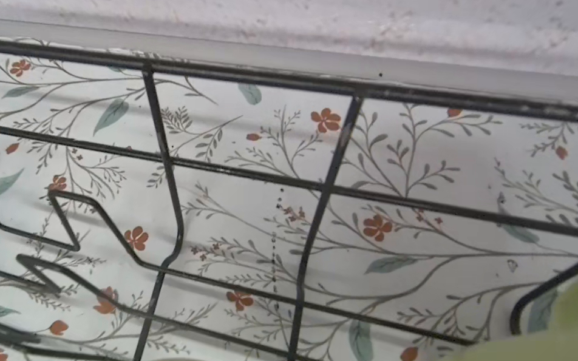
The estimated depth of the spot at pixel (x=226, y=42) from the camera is 33.7 centimetres.
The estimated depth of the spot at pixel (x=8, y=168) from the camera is 25.3 centimetres.
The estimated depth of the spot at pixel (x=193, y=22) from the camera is 33.5 centimetres.
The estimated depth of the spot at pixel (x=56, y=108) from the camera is 27.8 centimetres.
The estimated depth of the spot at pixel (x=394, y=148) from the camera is 28.8 centimetres.
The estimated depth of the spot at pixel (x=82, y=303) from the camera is 21.8 centimetres.
